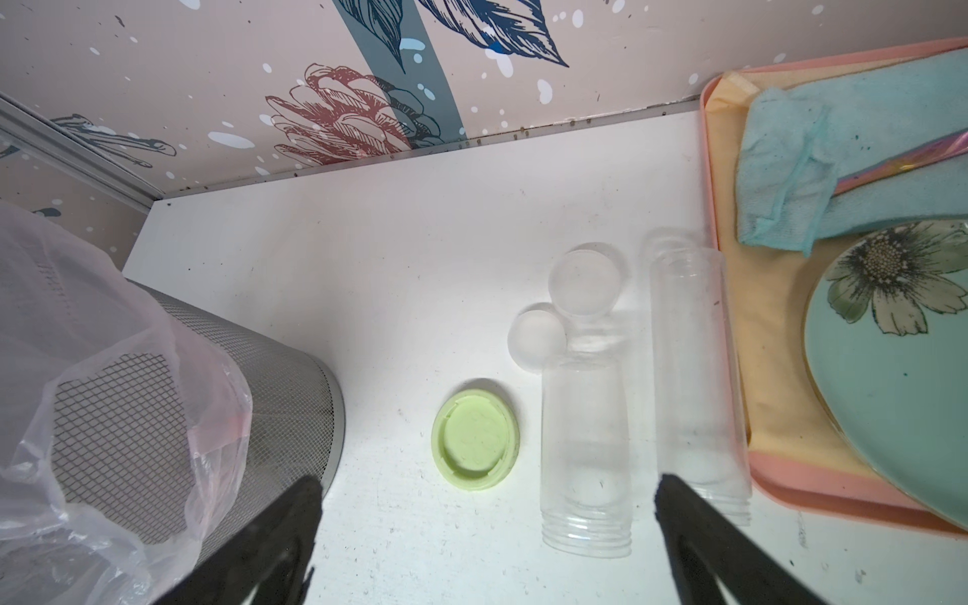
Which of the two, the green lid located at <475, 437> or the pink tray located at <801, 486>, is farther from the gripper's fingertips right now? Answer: pink tray
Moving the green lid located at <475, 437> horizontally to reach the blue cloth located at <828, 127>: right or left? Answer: right
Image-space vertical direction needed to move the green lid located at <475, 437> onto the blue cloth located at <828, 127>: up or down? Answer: up
